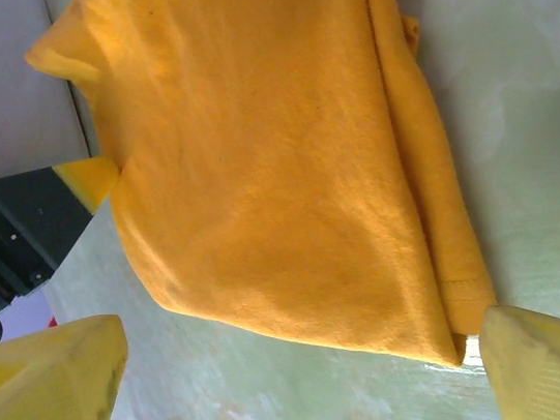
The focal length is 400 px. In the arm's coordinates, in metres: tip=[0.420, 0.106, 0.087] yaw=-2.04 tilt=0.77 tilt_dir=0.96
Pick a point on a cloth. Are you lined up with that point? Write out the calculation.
Cloth: pixel (288, 207)
Going straight down, the gripper lands at: (417, 243)
Error right in the image: about -0.052 m
Error up in the image: about -0.001 m
Image right, in the arm's axes = (cos(yaw), sin(yaw)) = (cos(-2.04), sin(-2.04)) = (-0.452, -0.892)
Image up, in the arm's axes = (-sin(yaw), cos(yaw)) = (0.892, -0.452)
Move = error right * image right + error up * image up = -0.052 * (-0.452, -0.892) + (-0.001) * (0.892, -0.452) = (0.023, 0.047) m
New position = tip + move = (0.420, 0.106) + (0.023, 0.047) = (0.443, 0.153) m
Length of the move = sqrt(0.023^2 + 0.047^2) = 0.052 m
Lined up (within 0.02 m)? 0.052 >= 0.02, so no
